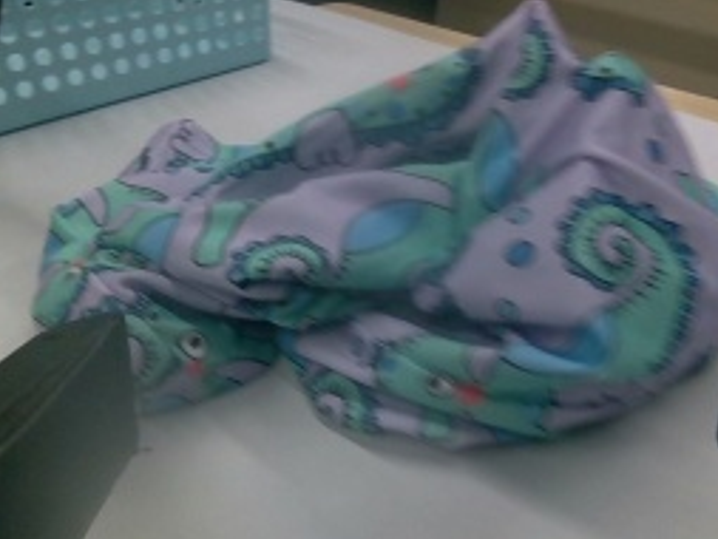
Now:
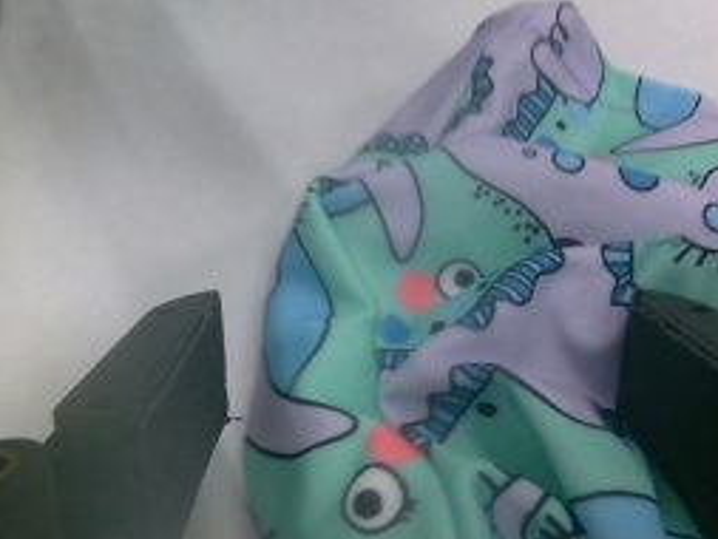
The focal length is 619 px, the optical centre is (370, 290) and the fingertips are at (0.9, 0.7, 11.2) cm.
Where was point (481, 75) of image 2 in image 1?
[144, 156]
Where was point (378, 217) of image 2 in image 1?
[85, 210]
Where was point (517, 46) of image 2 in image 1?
[162, 141]
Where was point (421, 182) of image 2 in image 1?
[104, 193]
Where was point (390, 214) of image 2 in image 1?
[90, 207]
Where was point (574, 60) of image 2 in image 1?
[196, 143]
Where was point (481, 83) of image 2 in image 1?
[144, 159]
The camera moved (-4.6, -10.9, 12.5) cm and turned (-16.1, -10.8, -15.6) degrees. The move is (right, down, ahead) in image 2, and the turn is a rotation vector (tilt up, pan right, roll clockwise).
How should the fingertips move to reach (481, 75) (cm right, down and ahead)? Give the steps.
Same point in image 1: (144, 156)
Lens distortion: small
With the camera's turn undone = (144, 156) rotated by (16.1, 10.8, 15.6) degrees = (321, -77)
Disparity in x = 321 - 481 = -160 px
Pixels from centre = 321 - 370 = -49 px
Depth = (focal length * move right - pixels from centre * move ahead) / disparity = (619 * (-4.6) - (-49) * 12.5) / (-160) = (-2847.4 - (-612.5)) / (-160) = -2234.9 / (-160) = 14.0 cm
Right of the camera = (x - centre x) * depth / focal length = (481 - 370) * 14.0 / 619 = 2.5 cm
Down from the camera = (y - centre y) * depth / focal length = (75 - 290) * 14.0 / 619 = -4.9 cm
Offset = (right, down, depth) - fingertips = (2.5, -4.9, 14.0) - (0.9, 0.7, 11.2) = (1.6, -5.6, 2.8) cm
Between the fingers? no
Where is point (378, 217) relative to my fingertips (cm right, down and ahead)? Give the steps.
Same point in image 1: (85, 210)
Lens distortion: small
With the camera's turn undone = (85, 210) rotated by (16.1, 10.8, 15.6) degrees = (252, -28)
Disparity in y = -28 - 217 = -245 px
Pixels from centre = -28 - 290 = -318 px
Depth = (focal length * move down - pixels from centre * move ahead) / disparity = (619 * (-10.9) - (-318) * 12.5) / (-245) = (-6747.1 - (-3975)) / (-245) = -2772.1 / (-245) = 11.3 cm
Right of the camera = (x - centre x) * depth / focal length = (378 - 370) * 11.3 / 619 = 0.1 cm
Down from the camera = (y - centre y) * depth / focal length = (217 - 290) * 11.3 / 619 = -1.3 cm
Offset = (right, down, depth) - fingertips = (0.1, -1.3, 11.3) - (0.9, 0.7, 11.2) = (-0.8, -2.0, 0.1) cm
Between the fingers? no
